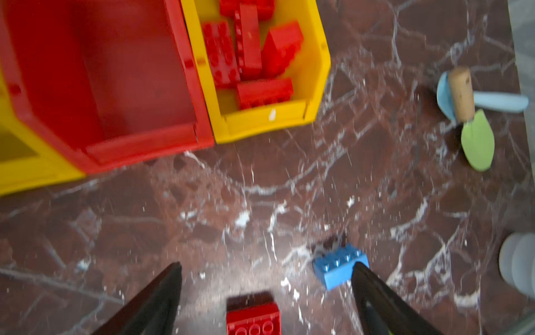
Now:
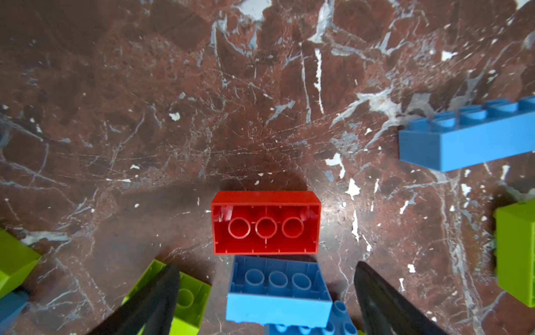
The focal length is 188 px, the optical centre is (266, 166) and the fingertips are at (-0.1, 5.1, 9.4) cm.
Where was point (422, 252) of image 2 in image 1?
[337, 321]
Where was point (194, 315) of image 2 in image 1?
out of view
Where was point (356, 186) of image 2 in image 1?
[297, 292]
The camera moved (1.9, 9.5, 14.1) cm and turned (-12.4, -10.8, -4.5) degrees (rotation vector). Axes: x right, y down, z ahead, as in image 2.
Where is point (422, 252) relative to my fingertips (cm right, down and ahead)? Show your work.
Match in image 1: (337, 321)
Lens distortion: small
Corrected for the turn = (337, 321) rotated by (12.4, 10.8, 4.5) degrees = (356, 277)
Disparity in x = 356 - 422 = -66 px
Pixels from centre = 356 - 266 = 90 px
Depth = (focal length * move right - pixels from centre * move ahead) / disparity = (188 * 1.9 - 90 * 14.1) / (-66) = (357.2 - 1269) / (-66) = -911.8 / (-66) = 13.8 cm
Right of the camera: about 11.5 cm
Down from the camera: about 5.9 cm
From the fingertips = (right, down, depth) - fingertips = (11.5, 5.9, 13.8) - (-0.1, 5.1, 9.4) = (11.6, 0.8, 4.4) cm
Between the fingers? no
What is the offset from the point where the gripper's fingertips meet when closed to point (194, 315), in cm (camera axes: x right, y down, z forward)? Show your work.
Match in image 1: out of view, so can't triangulate
Depth: about 12.4 cm
Right of the camera: about -4.8 cm
Down from the camera: about 9.2 cm
From the fingertips = (right, down, depth) - fingertips = (-4.8, 9.2, 12.4) - (-0.1, 5.1, 9.4) = (-4.7, 4.1, 3.0) cm
Between the fingers? no
